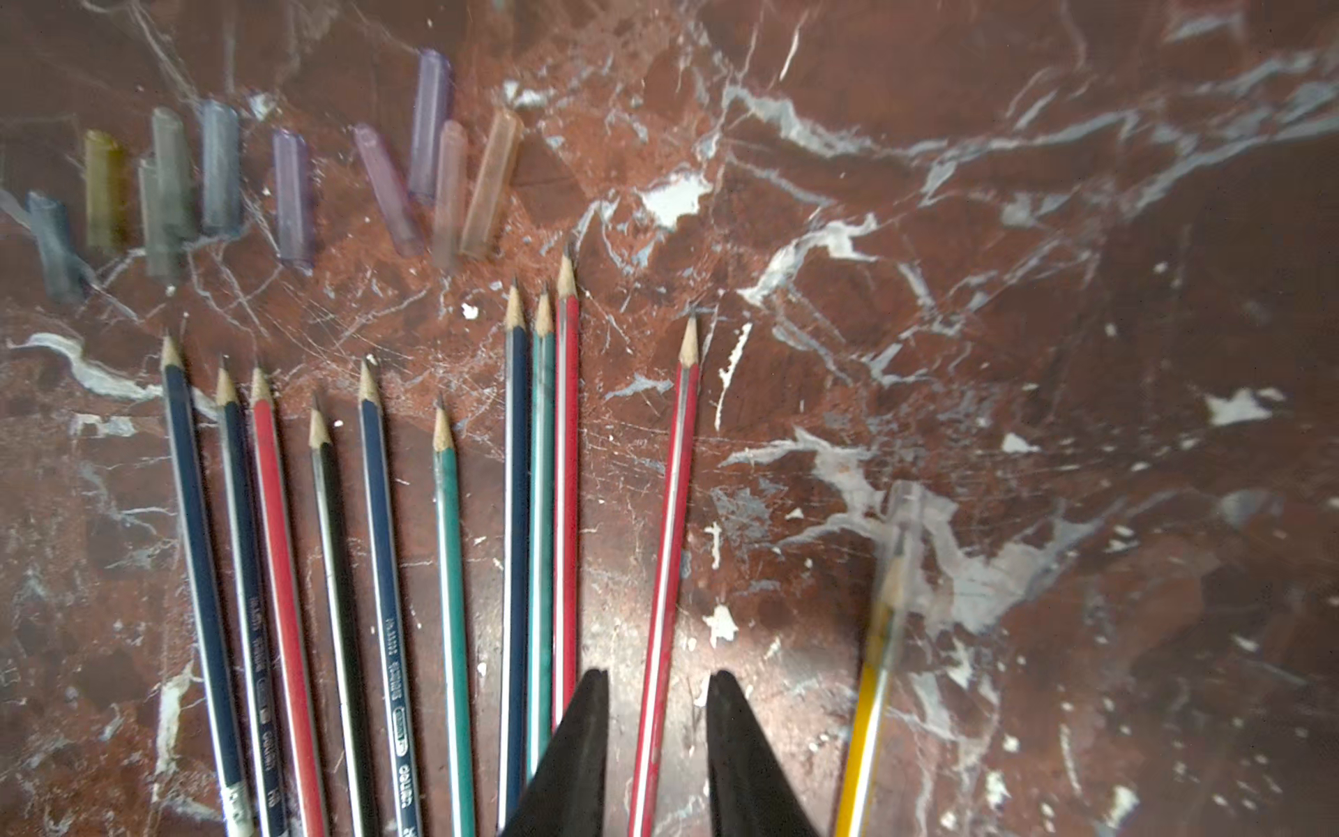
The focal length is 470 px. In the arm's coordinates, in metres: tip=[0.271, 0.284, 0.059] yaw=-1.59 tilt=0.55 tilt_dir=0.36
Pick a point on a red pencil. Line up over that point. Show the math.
Red pencil: pixel (677, 507)
Where the gripper would land: (694, 607)
Offset right in the picture ≈ -0.005 m
Offset up in the picture ≈ 0.030 m
Picture right, in the arm's axes = (cos(yaw), sin(yaw)) = (cos(-1.59), sin(-1.59)) = (-0.019, -1.000)
Picture up, in the arm's axes = (-sin(yaw), cos(yaw)) = (1.000, -0.019)
Move = offset right × picture right + offset up × picture up = -0.005 × (-0.019, -1.000) + 0.030 × (1.000, -0.019) = (0.030, 0.004) m
Target = tip + move = (0.271, 0.284) + (0.030, 0.004) = (0.301, 0.288) m
Distance to move = √(0.030² + 0.004²) = 0.030 m
Lined up to begin with (within 0.02 m)? 0.030 ≥ 0.02, so no
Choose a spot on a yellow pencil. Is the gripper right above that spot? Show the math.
Yellow pencil: pixel (868, 695)
Where the gripper would land: (694, 607)
Offset right in the picture ≈ 0.050 m
Offset up in the picture ≈ -0.019 m
Picture right, in the arm's axes = (cos(yaw), sin(yaw)) = (cos(-1.59), sin(-1.59)) = (-0.019, -1.000)
Picture up, in the arm's axes = (-sin(yaw), cos(yaw)) = (1.000, -0.019)
Move = offset right × picture right + offset up × picture up = 0.050 × (-0.019, -1.000) + (-0.019) × (1.000, -0.019) = (-0.020, -0.050) m
Target = tip + move = (0.271, 0.284) + (-0.020, -0.050) = (0.251, 0.234) m
Distance to move = √((-0.020)² + (-0.050)²) = 0.054 m
Lined up (within 0.02 m)? 0.054 ≥ 0.02, so no
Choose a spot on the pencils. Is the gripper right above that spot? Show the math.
Pencils: pixel (453, 579)
Where the gripper would land: (694, 607)
Offset right in the picture ≈ -0.080 m
Offset up in the picture ≈ 0.004 m
Picture right, in the arm's axes = (cos(yaw), sin(yaw)) = (cos(-1.59), sin(-1.59)) = (-0.019, -1.000)
Picture up, in the arm's axes = (-sin(yaw), cos(yaw)) = (1.000, -0.019)
Move = offset right × picture right + offset up × picture up = -0.080 × (-0.019, -1.000) + 0.004 × (1.000, -0.019) = (0.006, 0.080) m
Target = tip + move = (0.271, 0.284) + (0.006, 0.080) = (0.277, 0.364) m
Distance to move = √(0.006² + 0.080²) = 0.080 m
Lined up (within 0.02 m)? 0.080 ≥ 0.02, so no
